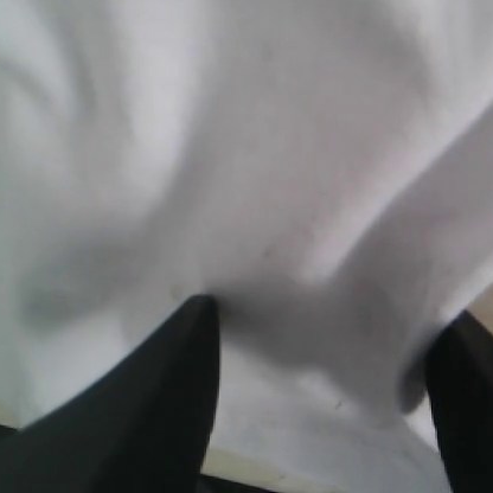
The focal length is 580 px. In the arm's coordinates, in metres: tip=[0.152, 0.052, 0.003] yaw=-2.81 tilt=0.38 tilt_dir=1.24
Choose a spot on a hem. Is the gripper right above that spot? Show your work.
Hem: at (347, 339)
Spot straight below the gripper: (335, 322)
Offset right in the picture ≈ 0.003 m
Offset up in the picture ≈ -0.004 m
Picture right, in the arm's axes = (cos(yaw), sin(yaw)) = (cos(-2.81), sin(-2.81)) = (-0.946, -0.326)
Picture up, in the arm's axes = (-sin(yaw), cos(yaw)) = (0.326, -0.946)
Move = offset right × picture right + offset up × picture up = 0.003 × (-0.946, -0.326) + (-0.004) × (0.326, -0.946) = (-0.004, 0.003) m
Target = tip + move = (0.152, 0.052) + (-0.004, 0.003) = (0.148, 0.055) m
Distance to move = √((-0.004)² + 0.003²) = 0.005 m
Lined up (within 0.02 m)? 0.005 < 0.02, so yes
